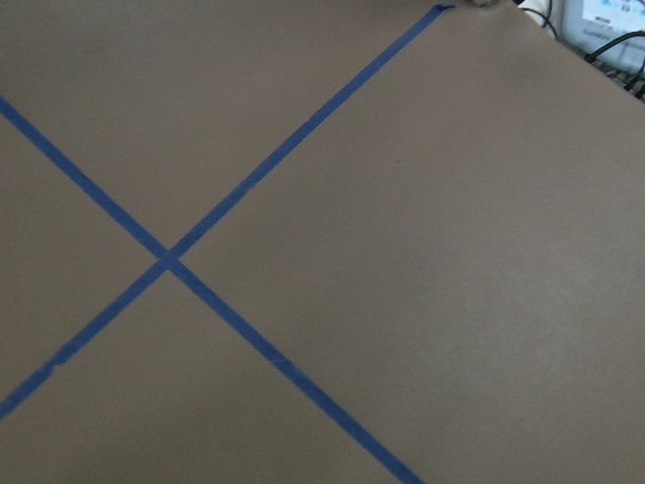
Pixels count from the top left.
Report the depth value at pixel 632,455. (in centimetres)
~38 cm

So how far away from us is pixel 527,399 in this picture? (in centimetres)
~39 cm

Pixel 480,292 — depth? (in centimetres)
~42 cm

